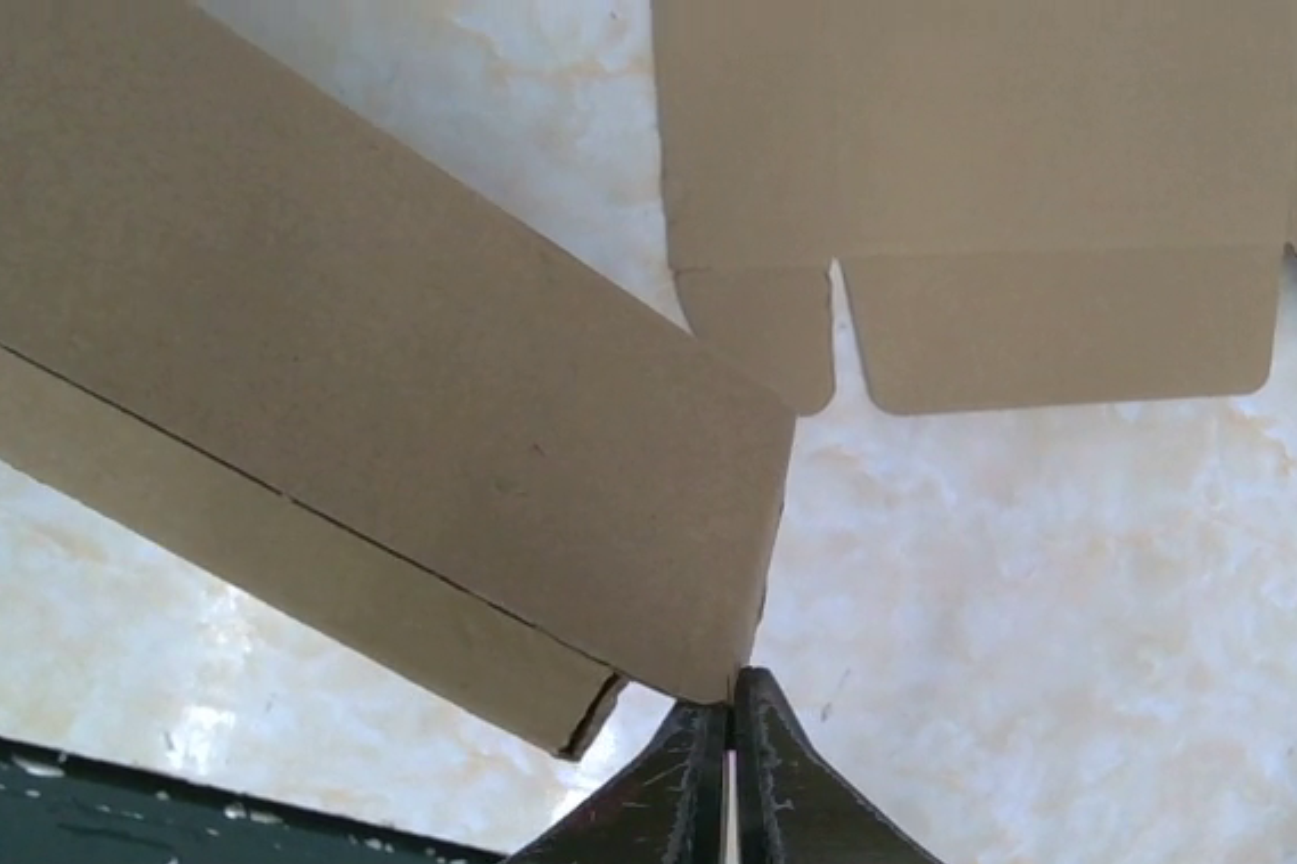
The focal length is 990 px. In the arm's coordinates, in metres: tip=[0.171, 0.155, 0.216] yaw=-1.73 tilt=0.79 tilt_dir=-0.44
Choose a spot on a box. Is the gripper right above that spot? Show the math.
Box: at (137, 267)
Spot straight below the gripper: (585, 544)
Error right in the image: about -0.076 m
Error up in the image: about 0.059 m
Image right, in the arm's axes = (cos(yaw), sin(yaw)) = (cos(-1.73), sin(-1.73)) = (-0.159, -0.987)
Image up, in the arm's axes = (-sin(yaw), cos(yaw)) = (0.987, -0.159)
Move = error right * image right + error up * image up = -0.076 * (-0.159, -0.987) + 0.059 * (0.987, -0.159) = (0.070, 0.066) m
New position = tip + move = (0.171, 0.155) + (0.070, 0.066) = (0.241, 0.221) m
Distance to move = sqrt(0.070^2 + 0.066^2) = 0.096 m
Lined up (within 0.02 m)? 0.096 >= 0.02, so no
